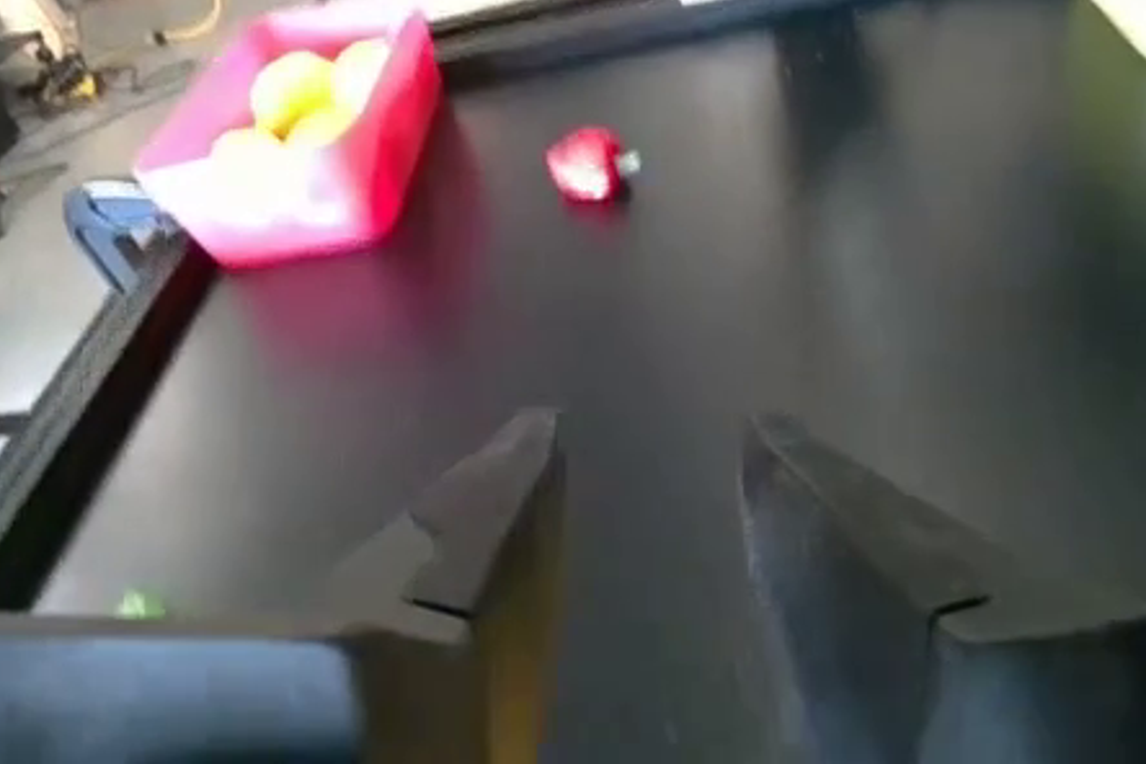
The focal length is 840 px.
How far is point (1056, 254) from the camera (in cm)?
31.5
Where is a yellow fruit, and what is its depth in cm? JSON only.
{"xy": [295, 81], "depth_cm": 51.5}
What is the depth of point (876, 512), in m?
0.08
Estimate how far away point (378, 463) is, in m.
0.33
